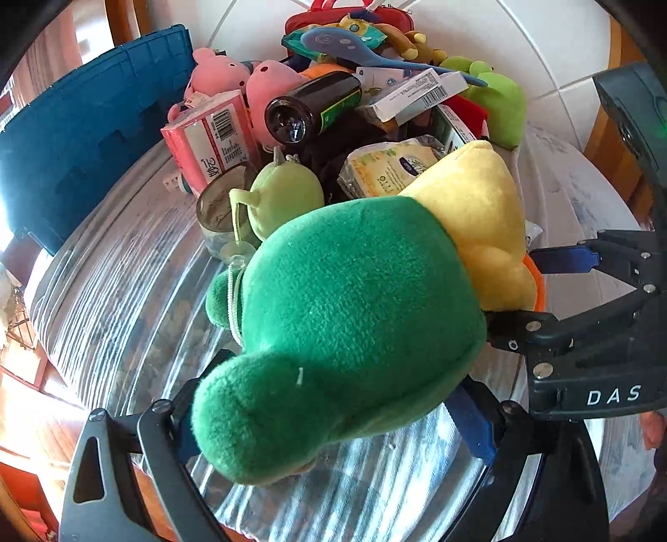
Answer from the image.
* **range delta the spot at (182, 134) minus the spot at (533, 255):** 3.4 centimetres.
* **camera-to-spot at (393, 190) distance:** 16.2 centimetres.
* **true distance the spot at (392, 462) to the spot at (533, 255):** 16.6 centimetres.
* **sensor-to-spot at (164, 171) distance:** 35.2 centimetres.
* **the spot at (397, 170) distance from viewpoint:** 16.6 centimetres.
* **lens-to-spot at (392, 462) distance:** 12.2 centimetres.
